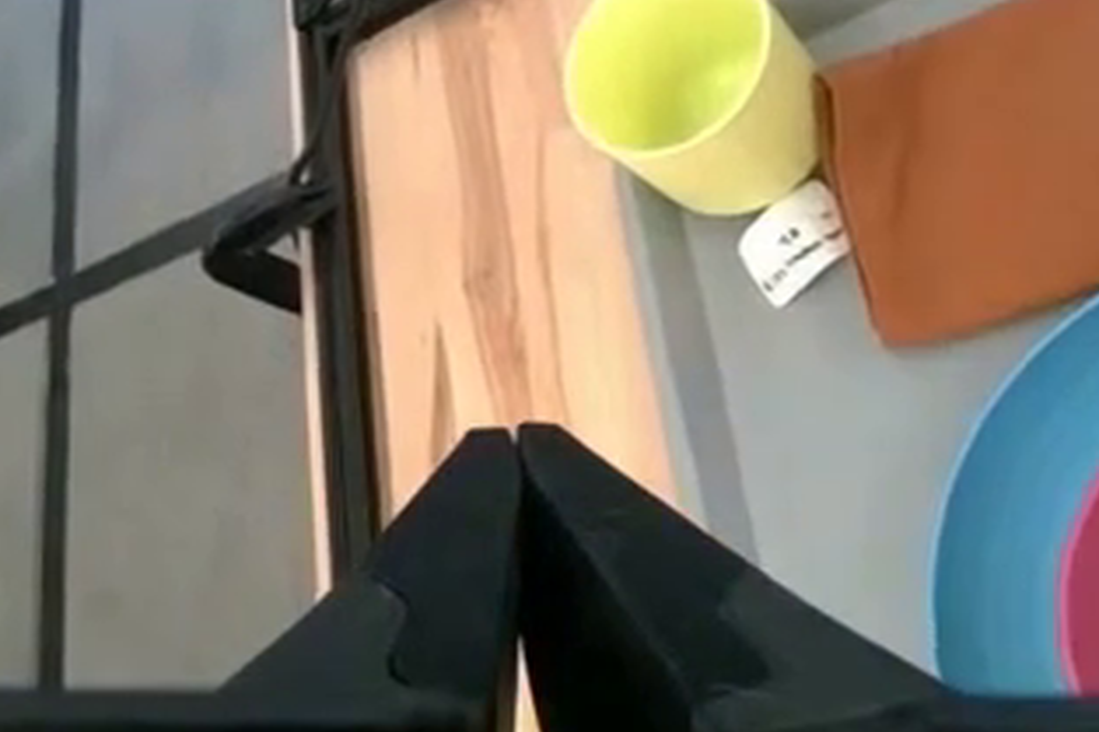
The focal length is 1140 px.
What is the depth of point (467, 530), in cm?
8.0
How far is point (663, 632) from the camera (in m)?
0.066
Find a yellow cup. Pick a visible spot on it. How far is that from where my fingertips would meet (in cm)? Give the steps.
Where the fingertips would meet: at (521, 479), depth ≈ 11.0 cm
Yellow cup: at (684, 61), depth ≈ 47.5 cm
Ahead = object depth - fingertip depth = 47.5 - 11.0 = 36.5 cm
Right of the fingertips ≈ 10.2 cm
Down from the fingertips ≈ -11.1 cm
Total distance = √(ahead² + right² + down²) = √(36.5² + 10.2² + (-11.1)²) = 39.5 cm
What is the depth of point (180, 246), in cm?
216.9
